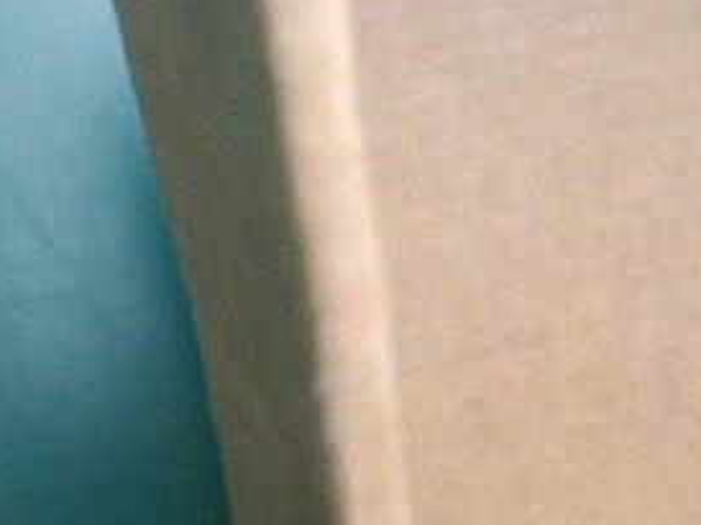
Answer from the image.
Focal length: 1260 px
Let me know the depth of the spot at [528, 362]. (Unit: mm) 178 mm.
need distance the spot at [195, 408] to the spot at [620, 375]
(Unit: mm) 105 mm.
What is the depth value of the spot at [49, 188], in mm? 259 mm.
